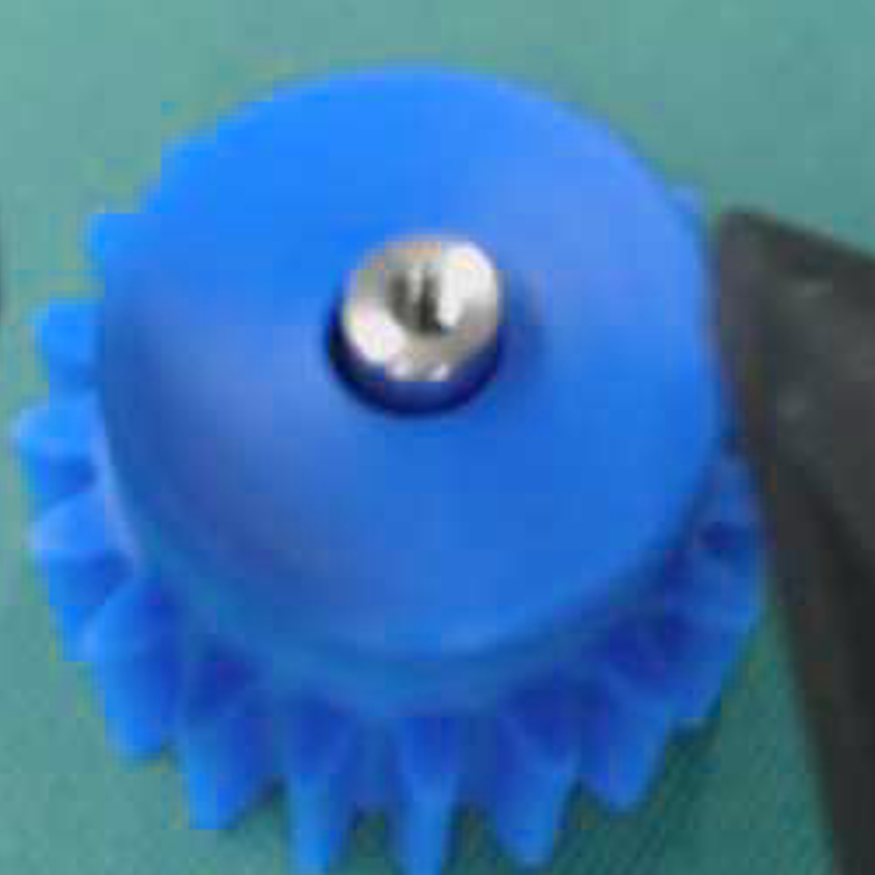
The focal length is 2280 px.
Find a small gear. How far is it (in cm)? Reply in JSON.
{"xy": [386, 488], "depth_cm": 16.9}
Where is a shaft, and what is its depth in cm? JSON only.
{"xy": [414, 309], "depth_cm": 17.0}
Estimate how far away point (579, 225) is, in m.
0.18
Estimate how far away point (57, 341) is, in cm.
18.8
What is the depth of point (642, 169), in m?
0.18
